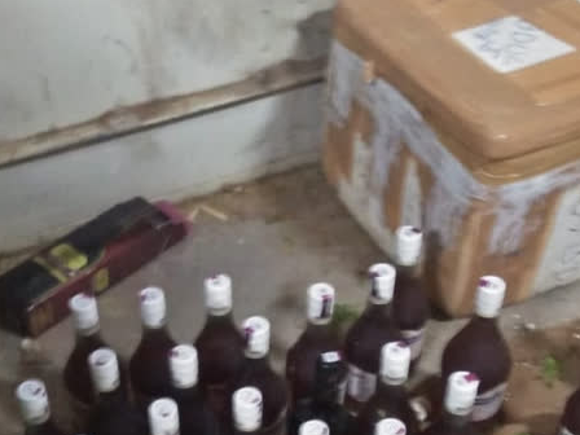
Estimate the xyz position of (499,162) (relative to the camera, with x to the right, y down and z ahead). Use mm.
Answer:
(264, -69, 1261)

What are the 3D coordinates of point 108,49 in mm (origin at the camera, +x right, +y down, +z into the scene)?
(-267, -246, 1464)

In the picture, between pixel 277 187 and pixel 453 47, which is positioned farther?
pixel 277 187

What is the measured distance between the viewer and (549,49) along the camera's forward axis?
53.6 inches

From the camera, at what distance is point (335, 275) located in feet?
5.13

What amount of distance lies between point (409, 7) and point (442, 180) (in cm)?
28

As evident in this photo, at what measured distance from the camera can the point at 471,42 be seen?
1.38 meters

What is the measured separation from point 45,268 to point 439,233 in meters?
0.57

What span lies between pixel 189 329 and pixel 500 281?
0.50 m

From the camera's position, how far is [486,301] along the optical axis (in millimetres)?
1181

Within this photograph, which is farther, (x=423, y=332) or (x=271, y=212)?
(x=271, y=212)

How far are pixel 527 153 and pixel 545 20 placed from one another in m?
0.26

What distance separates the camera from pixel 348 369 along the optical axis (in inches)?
48.9

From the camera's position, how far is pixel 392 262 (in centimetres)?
157

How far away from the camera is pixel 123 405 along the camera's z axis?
1.16m

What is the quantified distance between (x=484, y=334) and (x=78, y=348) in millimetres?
512

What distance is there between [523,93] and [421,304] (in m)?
0.30

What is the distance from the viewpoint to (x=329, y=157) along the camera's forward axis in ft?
5.43

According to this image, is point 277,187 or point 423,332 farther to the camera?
point 277,187

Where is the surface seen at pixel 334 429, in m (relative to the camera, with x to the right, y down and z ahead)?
(0.05, 0.25, 1.17)

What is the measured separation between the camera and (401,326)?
4.35 ft
